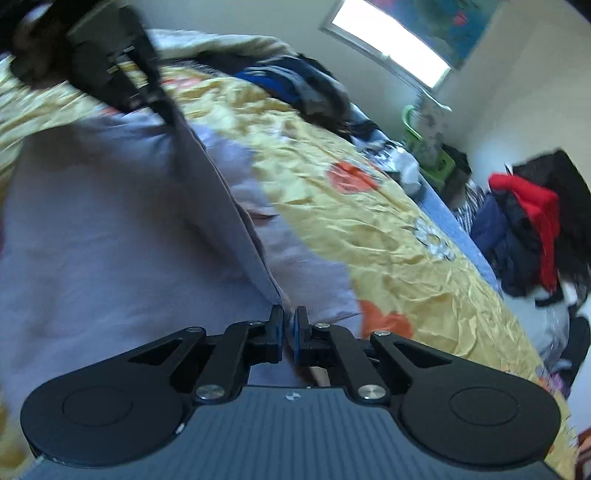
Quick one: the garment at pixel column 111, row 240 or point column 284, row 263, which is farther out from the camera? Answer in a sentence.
Point column 284, row 263, it's more distant.
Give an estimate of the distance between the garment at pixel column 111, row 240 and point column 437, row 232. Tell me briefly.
About 20.1 in apart.
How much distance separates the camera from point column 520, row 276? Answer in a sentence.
I'd say 37.5 in.
